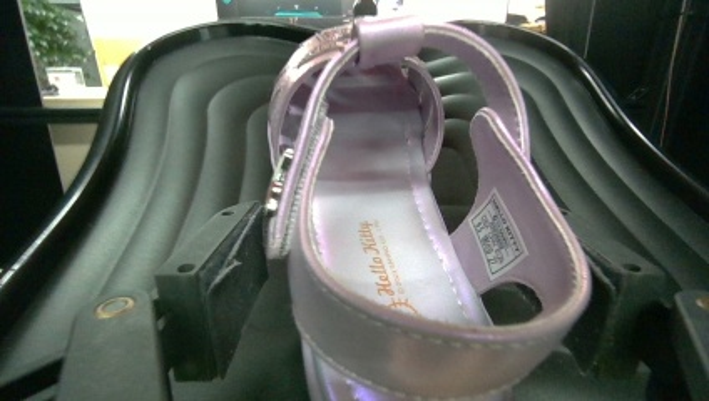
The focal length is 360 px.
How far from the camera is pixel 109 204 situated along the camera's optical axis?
0.147 metres

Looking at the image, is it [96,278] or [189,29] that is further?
[189,29]

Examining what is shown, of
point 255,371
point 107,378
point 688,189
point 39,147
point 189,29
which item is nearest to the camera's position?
point 107,378

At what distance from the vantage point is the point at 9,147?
958 mm

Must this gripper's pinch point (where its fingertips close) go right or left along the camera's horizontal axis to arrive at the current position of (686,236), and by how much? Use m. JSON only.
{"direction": "right", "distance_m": 0.126}

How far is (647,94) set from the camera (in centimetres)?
103.6

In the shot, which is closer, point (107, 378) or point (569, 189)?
point (107, 378)

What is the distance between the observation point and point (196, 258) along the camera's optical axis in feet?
0.226

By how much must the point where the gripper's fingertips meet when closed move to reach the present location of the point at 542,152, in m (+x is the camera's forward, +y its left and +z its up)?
(0.080, -0.091, 0.033)

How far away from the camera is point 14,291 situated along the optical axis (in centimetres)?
11.3

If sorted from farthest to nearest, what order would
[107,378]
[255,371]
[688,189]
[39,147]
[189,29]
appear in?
[39,147], [189,29], [688,189], [255,371], [107,378]

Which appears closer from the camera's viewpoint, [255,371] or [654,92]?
[255,371]

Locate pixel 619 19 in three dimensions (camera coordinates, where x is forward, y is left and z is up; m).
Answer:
(1.079, -0.793, 0.545)

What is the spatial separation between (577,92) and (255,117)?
191 millimetres

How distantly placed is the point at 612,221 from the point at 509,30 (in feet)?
0.528

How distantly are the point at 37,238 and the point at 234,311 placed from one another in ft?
0.318

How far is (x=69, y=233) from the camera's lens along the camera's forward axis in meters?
0.132

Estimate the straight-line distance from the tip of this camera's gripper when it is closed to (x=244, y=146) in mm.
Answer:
98

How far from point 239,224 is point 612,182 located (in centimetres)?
17.5

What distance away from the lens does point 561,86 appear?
225 millimetres

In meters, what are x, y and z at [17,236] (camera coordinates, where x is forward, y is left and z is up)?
(1.047, 0.980, -0.104)

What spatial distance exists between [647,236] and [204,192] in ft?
0.618

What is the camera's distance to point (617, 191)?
168 mm

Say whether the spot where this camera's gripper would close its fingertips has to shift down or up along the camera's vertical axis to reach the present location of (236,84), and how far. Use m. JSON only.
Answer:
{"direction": "up", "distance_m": 0.075}

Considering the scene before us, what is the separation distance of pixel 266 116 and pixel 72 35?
289.0cm

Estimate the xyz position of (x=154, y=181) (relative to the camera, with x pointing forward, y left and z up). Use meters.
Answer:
(0.161, 0.089, 0.009)

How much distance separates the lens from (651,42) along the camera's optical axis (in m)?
1.011
